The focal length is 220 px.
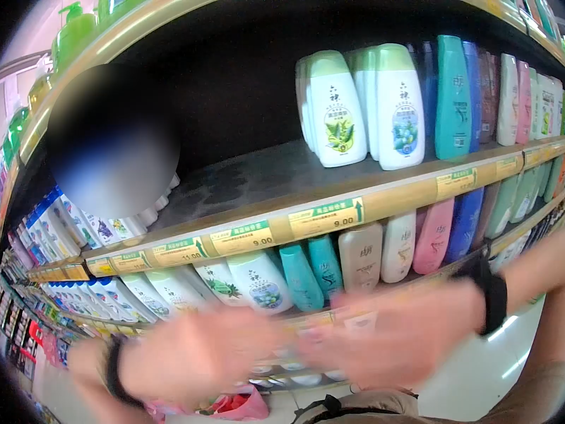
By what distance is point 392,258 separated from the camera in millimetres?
363

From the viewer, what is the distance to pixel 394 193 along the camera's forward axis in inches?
9.33

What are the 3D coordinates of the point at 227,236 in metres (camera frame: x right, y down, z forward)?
(-0.068, 0.030, 0.258)

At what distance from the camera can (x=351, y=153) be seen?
0.287 meters

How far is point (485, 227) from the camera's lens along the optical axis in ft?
1.128

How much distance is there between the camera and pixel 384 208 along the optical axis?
9.68 inches

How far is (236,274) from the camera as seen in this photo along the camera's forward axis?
35.4 cm

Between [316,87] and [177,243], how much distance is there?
27.1 centimetres

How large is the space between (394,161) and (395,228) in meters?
0.134

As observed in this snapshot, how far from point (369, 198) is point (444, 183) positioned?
116mm

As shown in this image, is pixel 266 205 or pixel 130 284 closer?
pixel 266 205

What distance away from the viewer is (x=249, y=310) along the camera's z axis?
0.465 meters

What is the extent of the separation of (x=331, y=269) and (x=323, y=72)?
319mm

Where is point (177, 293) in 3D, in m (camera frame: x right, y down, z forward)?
(-0.213, 0.163, 0.377)

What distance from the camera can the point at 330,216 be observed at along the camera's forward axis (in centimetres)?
24.7

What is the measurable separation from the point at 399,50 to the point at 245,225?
280 millimetres

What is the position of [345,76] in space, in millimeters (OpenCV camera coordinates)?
(78, -173, 228)

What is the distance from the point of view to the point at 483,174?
0.220 metres

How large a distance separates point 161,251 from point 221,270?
0.142 meters
